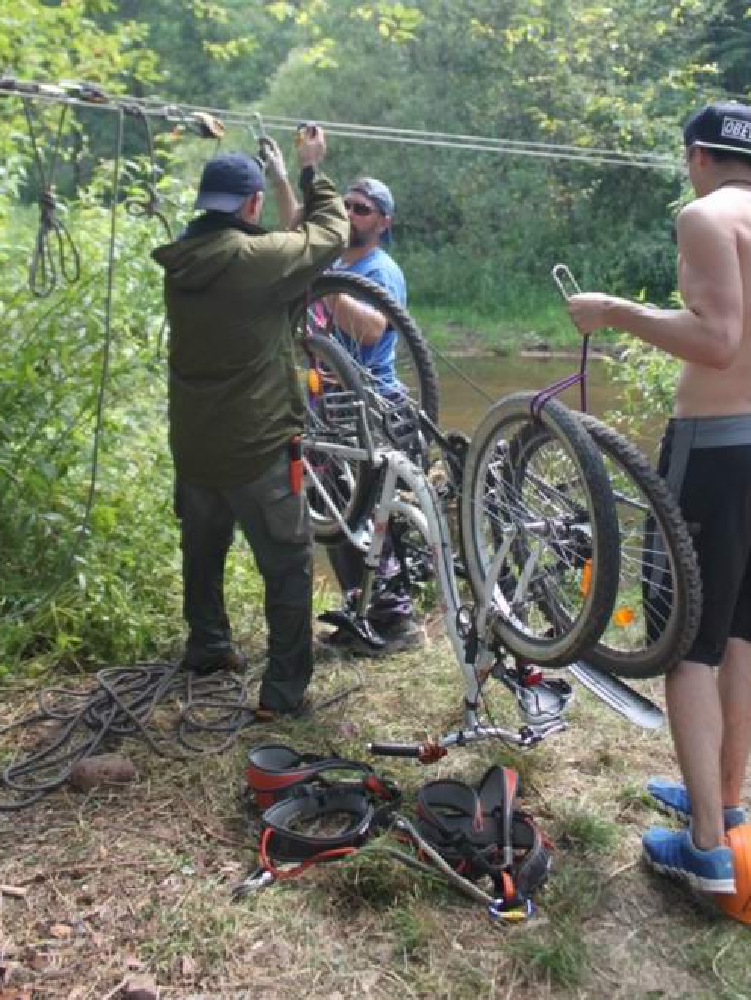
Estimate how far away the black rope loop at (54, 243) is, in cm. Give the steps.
Edge pixels: (50, 189), (36, 297)
Real size ≈ 35.7 cm
Apparent size = √((50 - 36)² + (297 - 189)²) = 109 px
Focal length ≈ 1040 px
Depth = focal length × real size / apparent size = 1040 × 35.7 / 109 = 340.6 cm
